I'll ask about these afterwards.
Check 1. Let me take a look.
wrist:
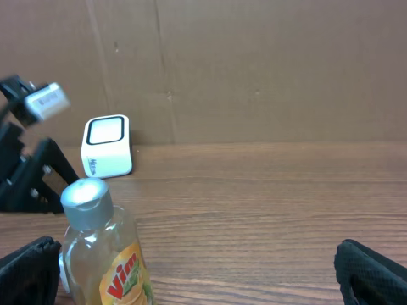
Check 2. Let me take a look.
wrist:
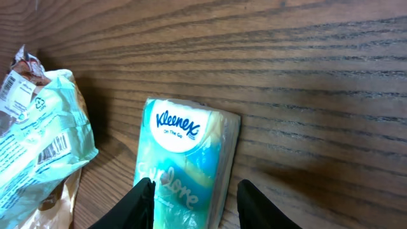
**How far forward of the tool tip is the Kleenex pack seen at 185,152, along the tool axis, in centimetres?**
1.4 centimetres

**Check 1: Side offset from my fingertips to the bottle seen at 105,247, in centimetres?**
6.9 centimetres left

